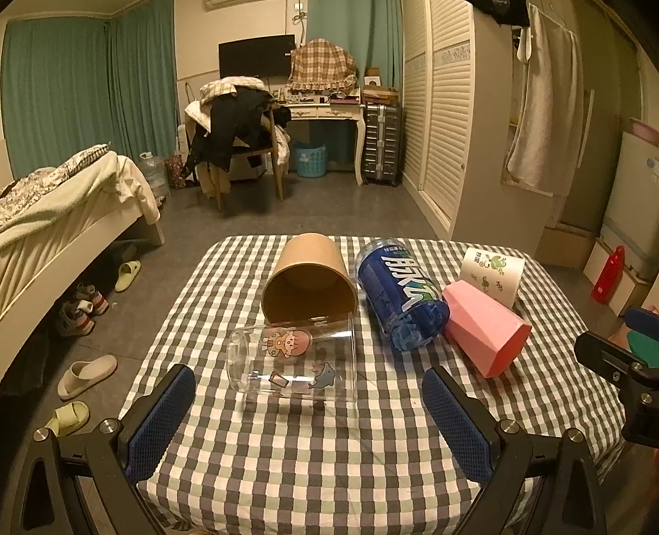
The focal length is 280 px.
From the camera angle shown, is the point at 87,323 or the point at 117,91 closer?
the point at 87,323

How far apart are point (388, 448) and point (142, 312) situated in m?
1.18

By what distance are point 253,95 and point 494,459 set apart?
1.74 metres

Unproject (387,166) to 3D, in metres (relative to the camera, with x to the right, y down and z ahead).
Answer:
(0.511, -0.876, 2.264)

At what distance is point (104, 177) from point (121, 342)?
729 millimetres

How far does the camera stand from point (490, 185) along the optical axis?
116.0 centimetres

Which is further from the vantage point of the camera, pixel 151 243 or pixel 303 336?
pixel 151 243

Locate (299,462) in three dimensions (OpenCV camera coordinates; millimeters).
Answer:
(-19, 141, 165)

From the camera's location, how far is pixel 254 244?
16.83 inches

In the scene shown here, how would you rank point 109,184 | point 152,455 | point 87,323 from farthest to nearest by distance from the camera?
point 109,184
point 87,323
point 152,455

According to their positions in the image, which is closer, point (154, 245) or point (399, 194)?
point (154, 245)

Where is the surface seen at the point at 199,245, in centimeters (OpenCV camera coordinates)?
(-74.8, -13.5, 147.8)

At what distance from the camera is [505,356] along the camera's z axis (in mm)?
211

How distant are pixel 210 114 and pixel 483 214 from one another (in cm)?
160.8

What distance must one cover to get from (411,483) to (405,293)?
0.16 meters

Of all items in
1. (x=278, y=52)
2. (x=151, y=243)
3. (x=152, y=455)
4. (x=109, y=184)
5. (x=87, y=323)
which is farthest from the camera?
(x=278, y=52)

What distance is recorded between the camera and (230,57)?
2.00 m

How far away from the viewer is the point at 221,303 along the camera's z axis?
1.009 feet

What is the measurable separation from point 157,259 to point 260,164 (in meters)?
1.33

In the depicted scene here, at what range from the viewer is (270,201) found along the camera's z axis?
6.645 feet

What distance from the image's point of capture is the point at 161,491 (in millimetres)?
126

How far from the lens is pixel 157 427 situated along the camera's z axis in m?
0.06

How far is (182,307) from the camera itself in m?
0.30
